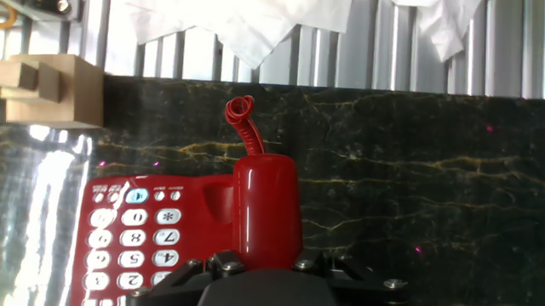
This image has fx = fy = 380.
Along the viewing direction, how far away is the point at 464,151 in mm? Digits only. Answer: 394
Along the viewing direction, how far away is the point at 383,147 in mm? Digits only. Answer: 394
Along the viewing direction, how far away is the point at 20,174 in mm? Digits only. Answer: 390
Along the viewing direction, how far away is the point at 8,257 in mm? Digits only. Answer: 385
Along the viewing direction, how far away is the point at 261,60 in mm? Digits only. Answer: 399
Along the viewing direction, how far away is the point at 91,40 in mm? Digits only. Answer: 399
